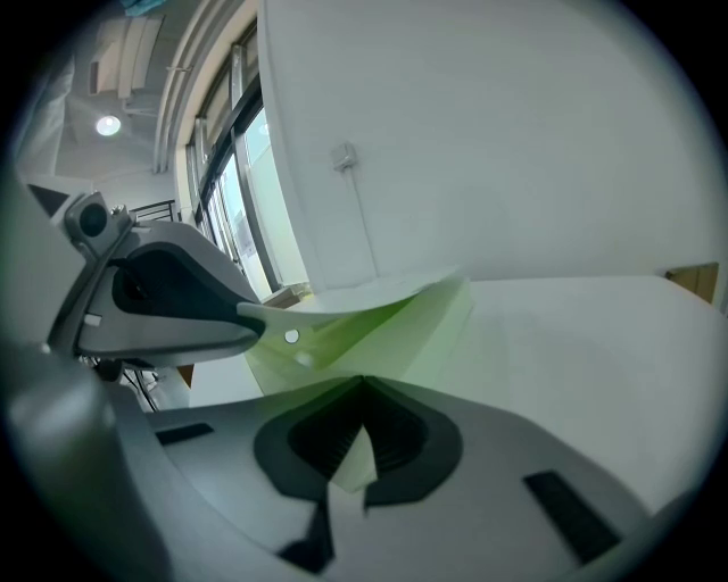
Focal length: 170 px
The point at column 329, row 289 or the point at column 493, row 268, which one's closer? Reply in plain English.

The point at column 493, row 268, I think.

please estimate depth for the point at column 214, row 214
Measure in centimetres. A rough figure will do. Reply in plain English.

192 cm or so.

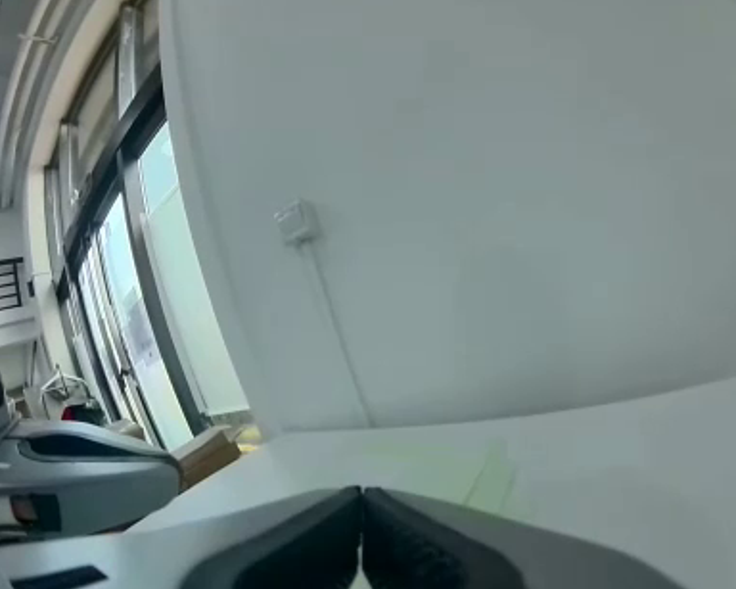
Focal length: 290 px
The point at column 499, row 332 or the point at column 181, row 369, which one's closer? Reply in plain English.

The point at column 499, row 332, I think.

please estimate depth for the point at column 552, row 390
Measure in centimetres. A rough figure will do. Reply in plain English.

46 cm or so.

